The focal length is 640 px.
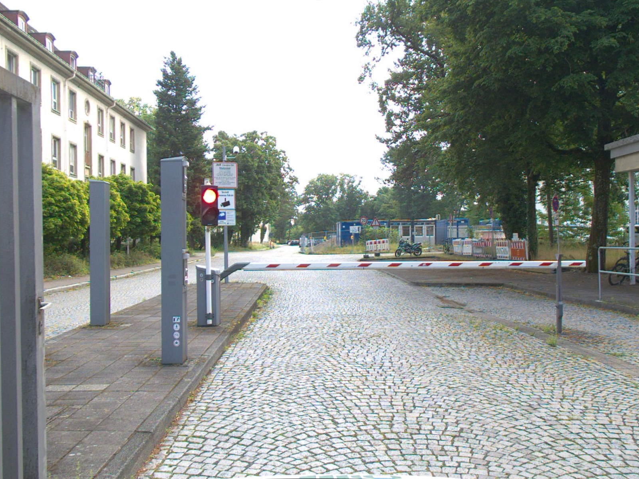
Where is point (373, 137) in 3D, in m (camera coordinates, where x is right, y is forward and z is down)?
(4.42, 52.83, -7.96)

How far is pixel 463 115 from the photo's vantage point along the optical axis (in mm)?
22673

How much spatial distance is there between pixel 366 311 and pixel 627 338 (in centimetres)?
529

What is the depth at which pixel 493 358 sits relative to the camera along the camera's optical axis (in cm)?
806

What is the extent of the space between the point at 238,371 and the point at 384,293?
11.7 meters

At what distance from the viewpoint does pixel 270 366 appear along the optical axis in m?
7.45

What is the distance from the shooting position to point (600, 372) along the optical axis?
7161mm

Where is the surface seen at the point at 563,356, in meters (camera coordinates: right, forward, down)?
(3.08, 8.16, 1.40)

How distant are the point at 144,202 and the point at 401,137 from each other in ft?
83.7

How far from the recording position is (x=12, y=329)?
115 inches

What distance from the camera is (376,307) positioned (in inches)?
564

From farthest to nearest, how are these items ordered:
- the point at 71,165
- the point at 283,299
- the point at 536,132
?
the point at 71,165
the point at 536,132
the point at 283,299

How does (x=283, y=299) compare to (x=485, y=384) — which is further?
(x=283, y=299)

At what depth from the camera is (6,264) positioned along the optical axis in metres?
2.86

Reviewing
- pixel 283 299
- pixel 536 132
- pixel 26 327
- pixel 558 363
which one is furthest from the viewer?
pixel 536 132

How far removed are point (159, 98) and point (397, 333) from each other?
53601mm

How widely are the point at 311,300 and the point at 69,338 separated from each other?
25.6ft

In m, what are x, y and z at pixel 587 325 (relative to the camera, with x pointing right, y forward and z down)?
(4.60, 11.11, 1.41)

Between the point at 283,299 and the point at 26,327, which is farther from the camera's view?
the point at 283,299

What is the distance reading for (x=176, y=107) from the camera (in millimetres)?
60940

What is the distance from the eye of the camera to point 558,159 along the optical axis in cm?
2399

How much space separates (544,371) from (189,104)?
187 ft

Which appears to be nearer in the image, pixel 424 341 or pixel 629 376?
pixel 629 376
